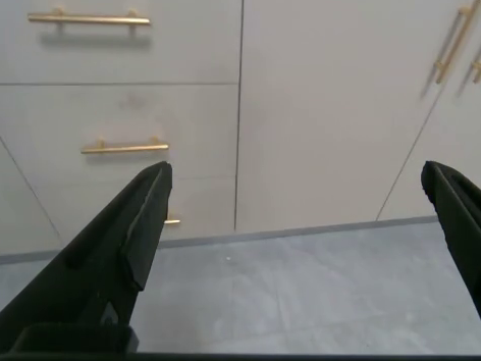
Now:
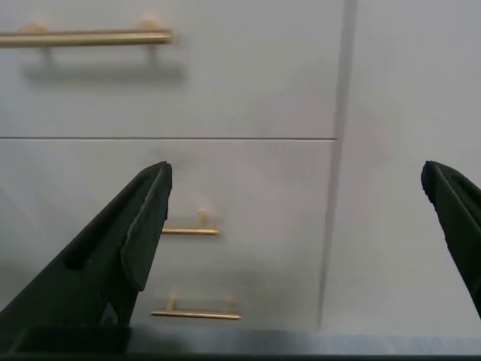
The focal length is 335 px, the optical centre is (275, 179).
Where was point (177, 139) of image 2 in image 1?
[142, 84]
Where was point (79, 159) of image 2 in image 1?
[70, 100]
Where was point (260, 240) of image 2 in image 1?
[191, 157]
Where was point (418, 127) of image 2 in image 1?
[279, 76]
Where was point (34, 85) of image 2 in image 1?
[48, 47]
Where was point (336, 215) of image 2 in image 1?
[239, 134]
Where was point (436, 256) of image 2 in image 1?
[300, 161]
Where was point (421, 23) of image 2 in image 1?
[273, 21]
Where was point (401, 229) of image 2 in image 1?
[278, 142]
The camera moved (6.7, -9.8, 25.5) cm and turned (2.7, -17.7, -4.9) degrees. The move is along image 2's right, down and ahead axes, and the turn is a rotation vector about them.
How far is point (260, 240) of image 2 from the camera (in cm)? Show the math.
Match in image 1: (191, 157)
Lens distortion: small
Without the rotation = (191, 157) rotated by (-2.7, 17.7, 4.9) degrees = (298, 171)
Shift in y = 171 - 240 = -69 px
Pixels from centre = 171 - 179 = -8 px
Depth = (focal length * move down - pixels from centre * move ahead) / shift = (335 * (-9.8) - (-8) * 25.5) / (-69) = (-3283 - (-204)) / (-69) = -3079 / (-69) = 44.6 cm
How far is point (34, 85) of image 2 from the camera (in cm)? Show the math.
Match in image 1: (48, 47)
Lens distortion: small
Without the rotation = (48, 47) rotated by (-2.7, 17.7, 4.9) degrees = (188, 69)
Shift in x = 188 - 34 = 154 px
Pixels from centre = 188 - 275 = -87 px
Depth = (focal length * move right - pixels from centre * move ahead) / shift = (335 * 6.7 - (-87) * 25.5) / 154 = (2244.5 - (-2218.5)) / 154 = 4463 / 154 = 29.0 cm
